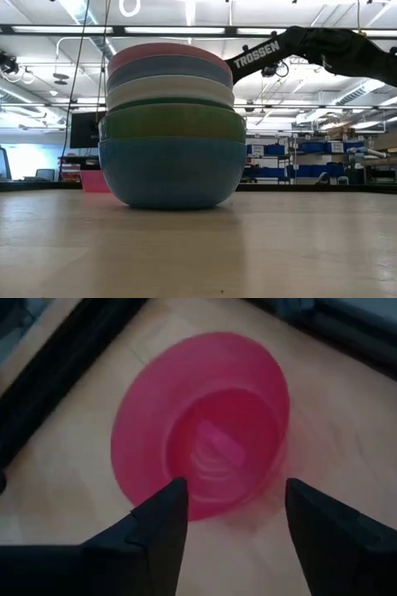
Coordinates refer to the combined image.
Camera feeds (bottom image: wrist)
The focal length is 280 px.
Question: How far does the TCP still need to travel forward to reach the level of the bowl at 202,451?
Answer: 10.2 cm

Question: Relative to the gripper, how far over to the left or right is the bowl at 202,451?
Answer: left: 1.6 cm

